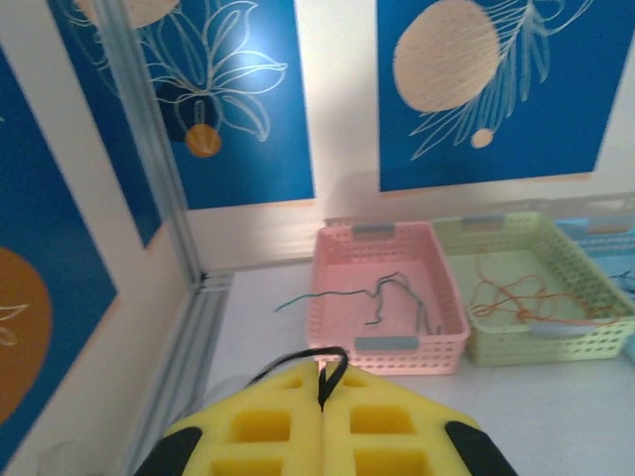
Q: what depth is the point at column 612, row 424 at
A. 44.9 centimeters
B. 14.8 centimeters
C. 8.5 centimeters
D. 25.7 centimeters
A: A.
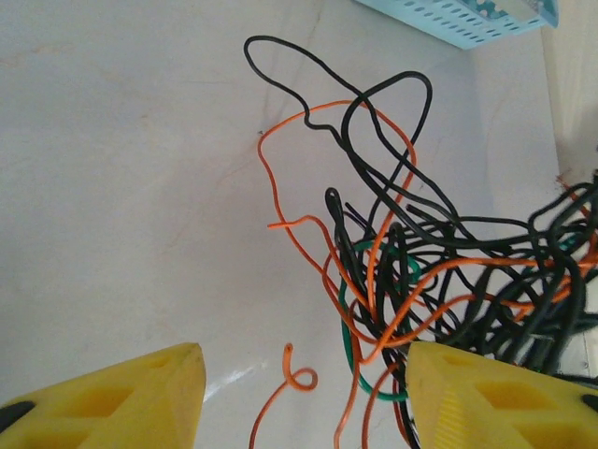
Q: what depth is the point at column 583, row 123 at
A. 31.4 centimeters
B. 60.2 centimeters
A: B.
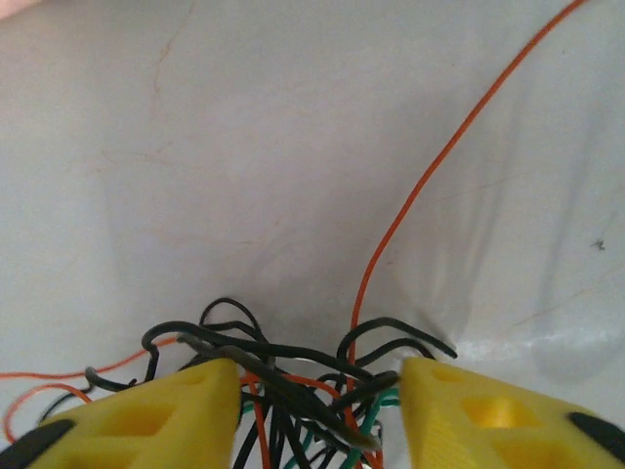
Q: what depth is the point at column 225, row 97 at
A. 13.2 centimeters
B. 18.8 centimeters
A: A.
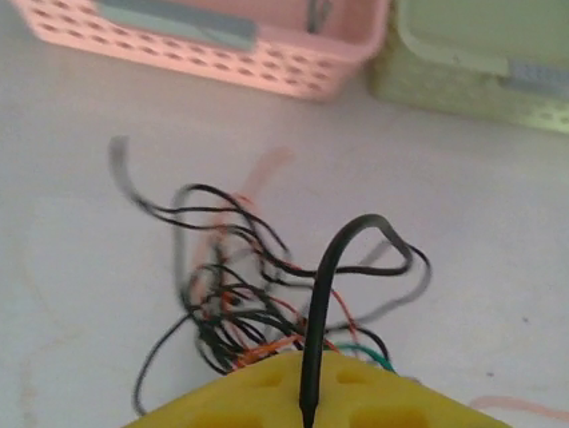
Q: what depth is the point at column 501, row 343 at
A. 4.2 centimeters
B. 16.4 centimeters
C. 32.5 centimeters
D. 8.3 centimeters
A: C.
